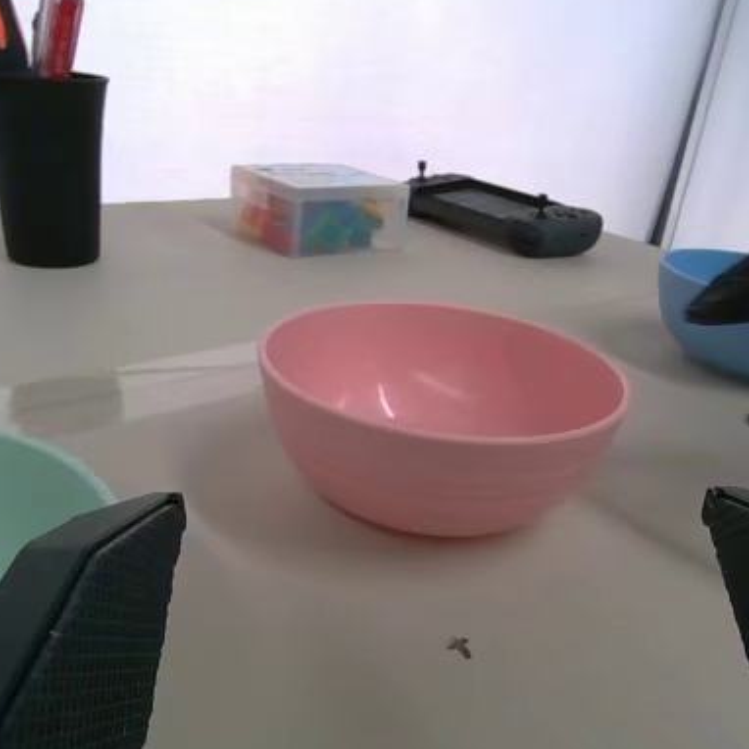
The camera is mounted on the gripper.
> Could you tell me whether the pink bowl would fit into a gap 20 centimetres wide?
Yes
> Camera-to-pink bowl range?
34.5 centimetres
